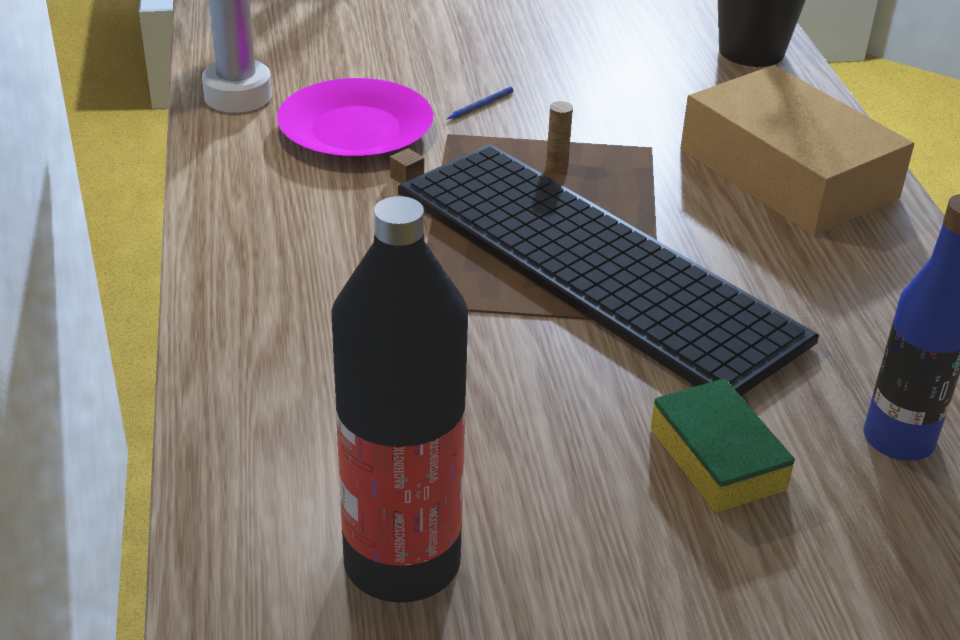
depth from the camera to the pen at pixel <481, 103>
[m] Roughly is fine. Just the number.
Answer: 1.5
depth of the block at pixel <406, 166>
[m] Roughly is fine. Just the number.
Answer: 1.4
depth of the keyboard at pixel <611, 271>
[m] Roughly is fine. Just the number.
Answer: 1.3
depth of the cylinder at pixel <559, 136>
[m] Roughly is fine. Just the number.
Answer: 1.4
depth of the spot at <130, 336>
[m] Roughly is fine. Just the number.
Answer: 2.7
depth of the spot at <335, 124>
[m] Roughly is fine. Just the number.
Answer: 1.5
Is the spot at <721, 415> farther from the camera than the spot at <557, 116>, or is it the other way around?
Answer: spot at <557, 116>
